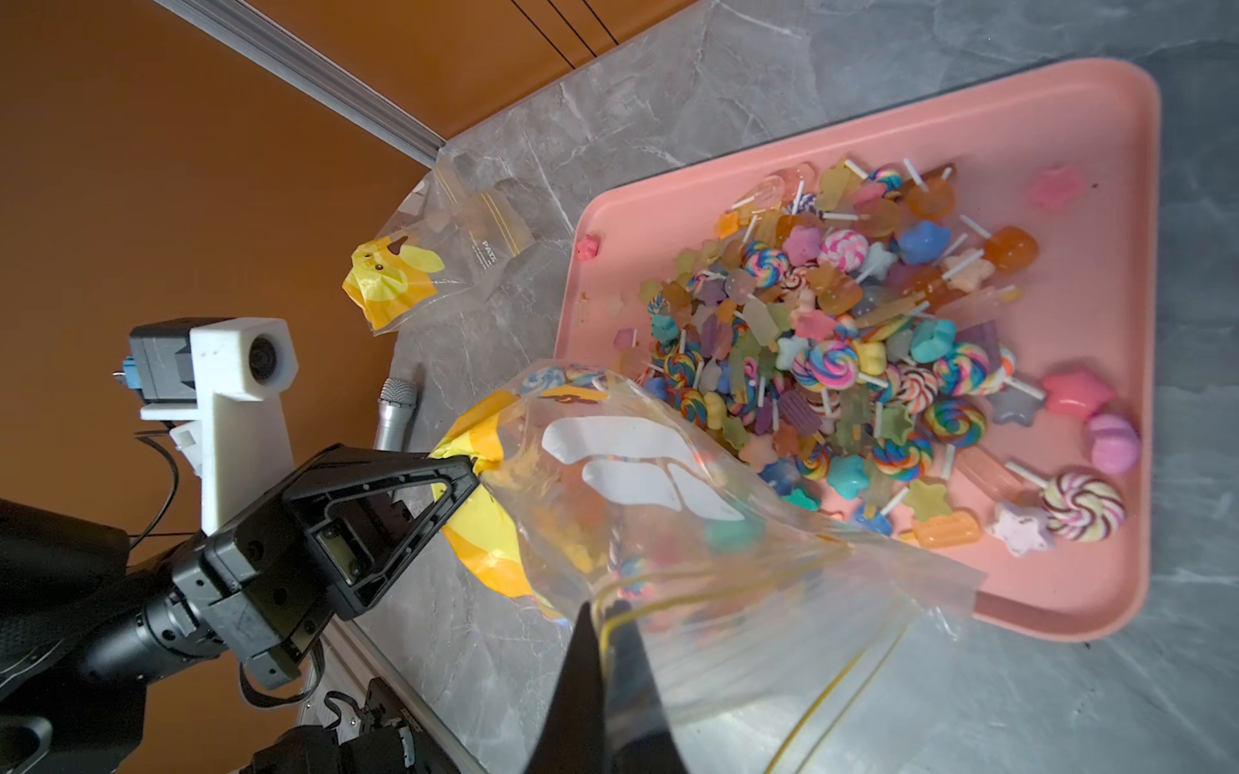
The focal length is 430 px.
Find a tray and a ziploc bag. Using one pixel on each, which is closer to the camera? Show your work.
Tray: pixel (1077, 114), depth: about 22.8 cm
Ziploc bag: pixel (423, 272), depth: about 47.8 cm
Comparison: 22.8 < 47.8
Closer to the camera: tray
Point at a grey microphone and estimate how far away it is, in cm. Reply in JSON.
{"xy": [397, 398], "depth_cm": 58.9}
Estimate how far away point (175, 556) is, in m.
0.213
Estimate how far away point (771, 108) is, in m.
0.350
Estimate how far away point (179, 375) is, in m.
0.184
